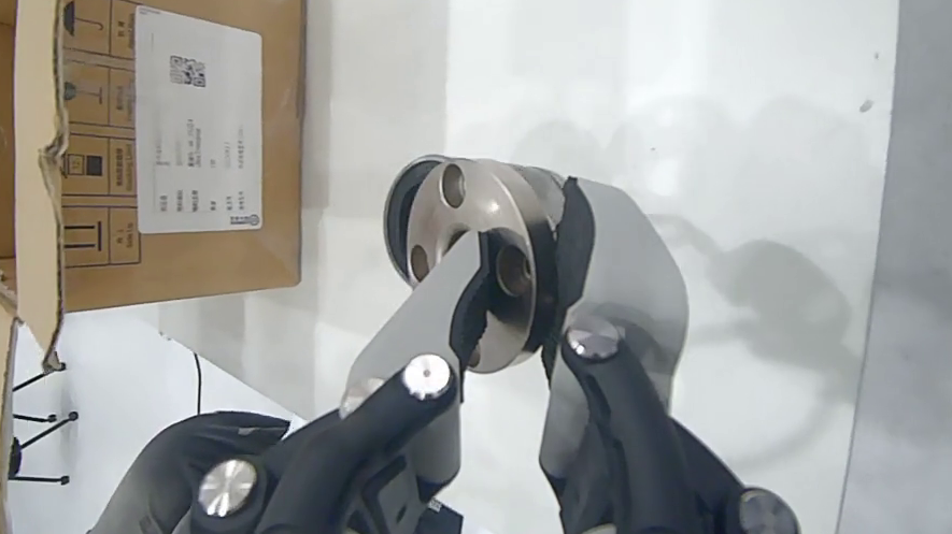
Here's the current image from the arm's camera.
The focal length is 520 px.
Along its longest axis, how long is the white code sticker at (200, 155)? Answer in cm. -> 12.8
What is the direct line distance between the box at (124, 60) and the white code sticker at (200, 155)? Answer in cm. -> 6.3
Estimate the camera's range to the box. Answer in cm. -> 27.6
